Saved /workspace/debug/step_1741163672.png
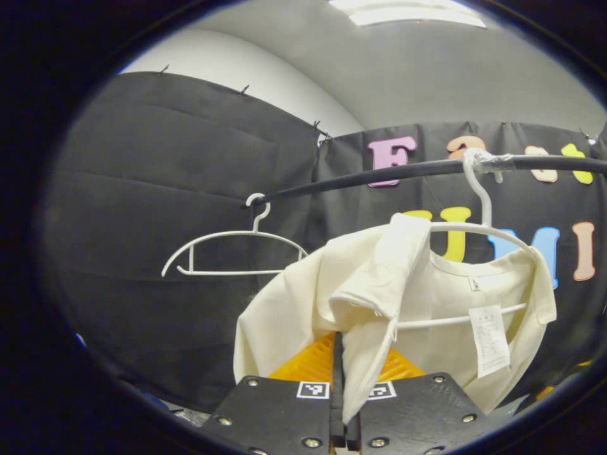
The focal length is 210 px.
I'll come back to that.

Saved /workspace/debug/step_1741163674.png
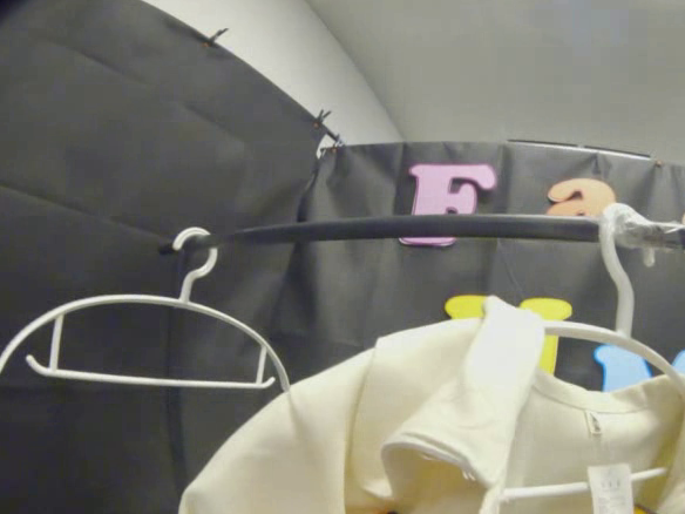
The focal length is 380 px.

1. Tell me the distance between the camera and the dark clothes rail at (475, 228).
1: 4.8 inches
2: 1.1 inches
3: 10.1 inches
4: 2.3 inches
3
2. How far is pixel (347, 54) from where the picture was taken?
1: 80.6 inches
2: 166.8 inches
1
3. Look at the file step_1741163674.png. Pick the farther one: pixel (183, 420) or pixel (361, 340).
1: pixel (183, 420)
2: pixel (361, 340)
2
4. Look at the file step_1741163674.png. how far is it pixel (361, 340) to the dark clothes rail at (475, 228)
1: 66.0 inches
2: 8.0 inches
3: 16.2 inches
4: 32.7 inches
4
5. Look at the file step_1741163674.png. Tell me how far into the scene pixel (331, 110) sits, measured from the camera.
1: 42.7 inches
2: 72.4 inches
2
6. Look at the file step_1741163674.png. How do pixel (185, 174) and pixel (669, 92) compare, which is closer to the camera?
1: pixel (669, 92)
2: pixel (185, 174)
2
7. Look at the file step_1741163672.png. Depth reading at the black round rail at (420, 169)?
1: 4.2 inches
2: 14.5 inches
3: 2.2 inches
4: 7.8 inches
4
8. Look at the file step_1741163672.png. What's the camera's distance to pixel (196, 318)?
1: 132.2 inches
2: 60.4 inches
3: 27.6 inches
3
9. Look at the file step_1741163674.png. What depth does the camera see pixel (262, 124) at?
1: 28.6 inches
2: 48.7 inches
2
